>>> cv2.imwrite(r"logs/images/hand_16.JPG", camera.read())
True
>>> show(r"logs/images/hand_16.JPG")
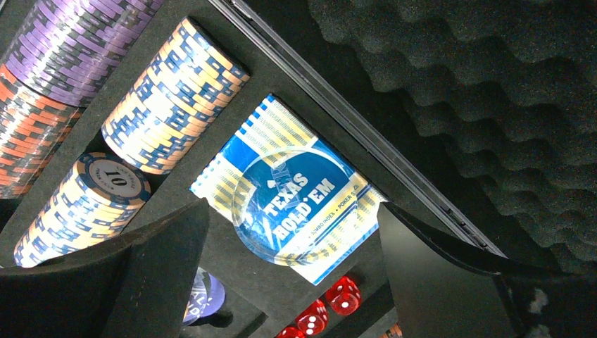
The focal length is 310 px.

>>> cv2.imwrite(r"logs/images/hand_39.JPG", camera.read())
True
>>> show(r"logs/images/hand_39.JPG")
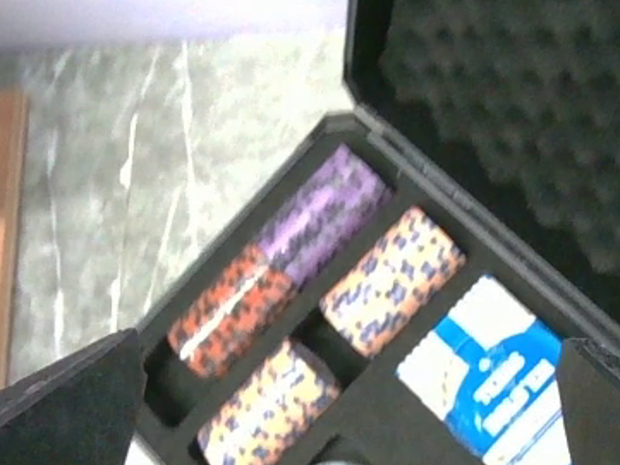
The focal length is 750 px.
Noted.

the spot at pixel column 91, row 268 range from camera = 49 centimetres
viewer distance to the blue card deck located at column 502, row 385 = 34 centimetres
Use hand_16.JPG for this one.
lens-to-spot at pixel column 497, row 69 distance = 11 centimetres
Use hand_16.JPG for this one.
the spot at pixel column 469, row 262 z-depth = 7 centimetres
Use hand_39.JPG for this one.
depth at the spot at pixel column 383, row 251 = 36 centimetres
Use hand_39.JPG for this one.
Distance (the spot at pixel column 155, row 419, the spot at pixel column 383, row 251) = 15 centimetres
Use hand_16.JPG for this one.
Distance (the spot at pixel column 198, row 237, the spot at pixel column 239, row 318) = 11 centimetres
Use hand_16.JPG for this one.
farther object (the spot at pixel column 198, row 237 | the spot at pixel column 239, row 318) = the spot at pixel column 239, row 318
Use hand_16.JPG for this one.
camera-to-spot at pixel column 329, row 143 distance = 16 centimetres
